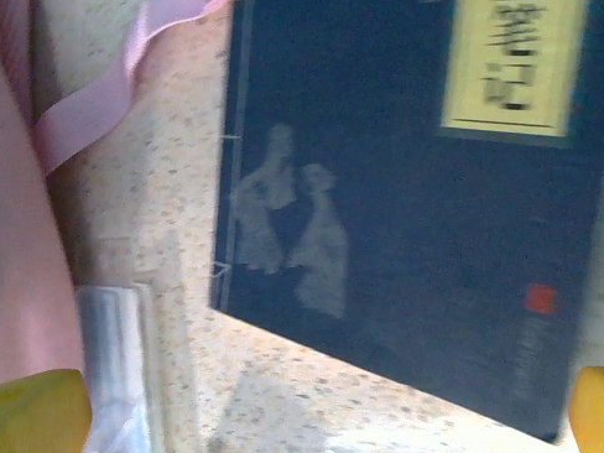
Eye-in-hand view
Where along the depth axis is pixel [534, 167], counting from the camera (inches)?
4.6 inches

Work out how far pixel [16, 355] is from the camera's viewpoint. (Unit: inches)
8.6 inches

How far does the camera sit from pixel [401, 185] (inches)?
5.5 inches

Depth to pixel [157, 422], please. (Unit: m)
0.227 metres

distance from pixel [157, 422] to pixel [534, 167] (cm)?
19.6 centimetres

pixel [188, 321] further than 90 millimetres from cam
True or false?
true

